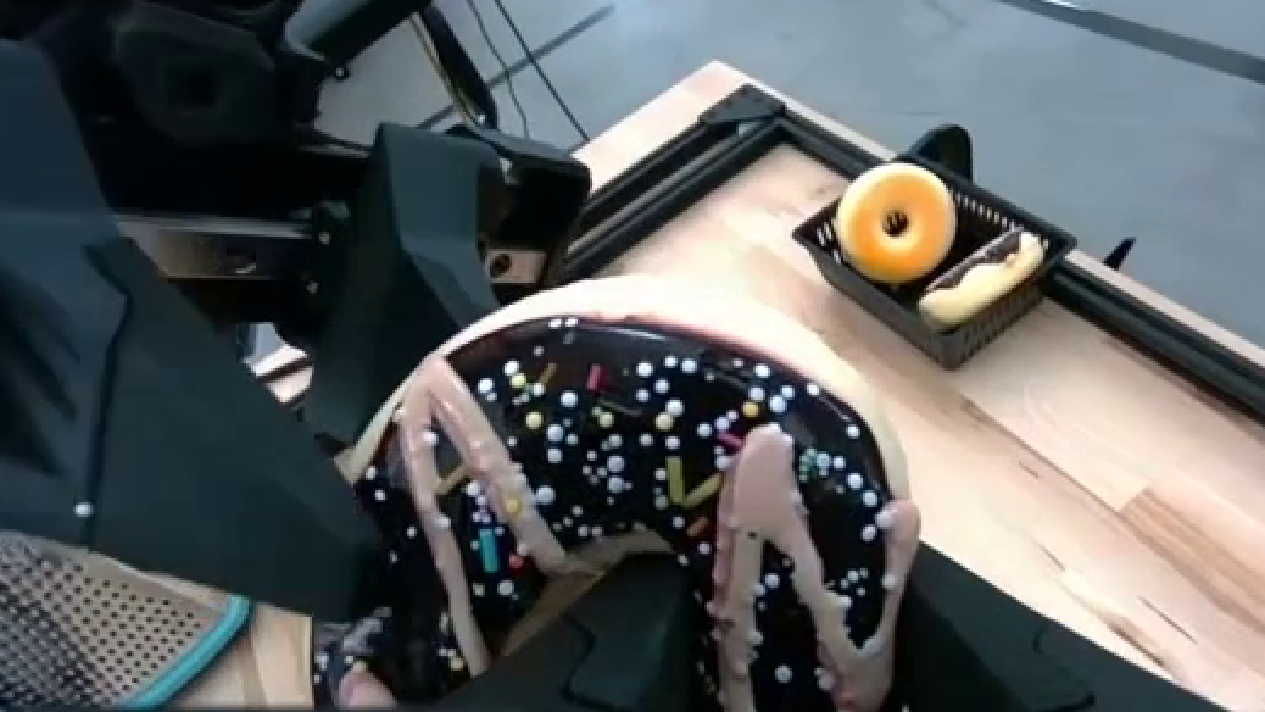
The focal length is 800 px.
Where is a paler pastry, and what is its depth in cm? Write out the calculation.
Location: (990, 279)
Edges: (924, 320), (1040, 238)
Size in the image = sqrt((1040 - 924)^2 + (320 - 238)^2) = 142 px
Physical size ≈ 8.6 cm
Distance = focal length * physical size / size in the image = 800 * 8.6 / 142 = 48.5 cm
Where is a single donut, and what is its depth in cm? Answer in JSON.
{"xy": [632, 437], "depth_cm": 8.2}
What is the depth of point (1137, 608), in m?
0.41
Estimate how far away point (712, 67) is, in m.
0.82
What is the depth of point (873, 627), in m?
0.08
